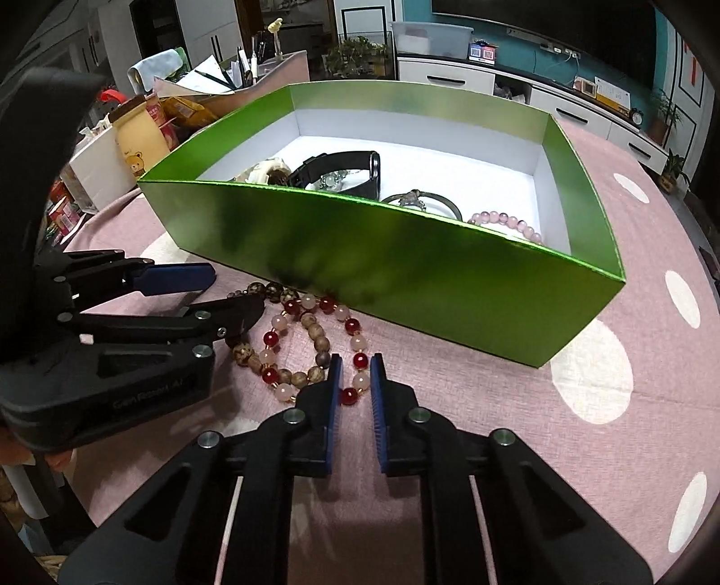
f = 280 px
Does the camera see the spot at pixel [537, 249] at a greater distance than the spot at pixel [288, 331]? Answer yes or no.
no

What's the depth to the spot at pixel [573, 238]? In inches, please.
around 4.2 in

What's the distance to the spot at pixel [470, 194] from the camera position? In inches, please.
around 7.9 in

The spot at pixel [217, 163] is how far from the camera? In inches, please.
around 8.1 in

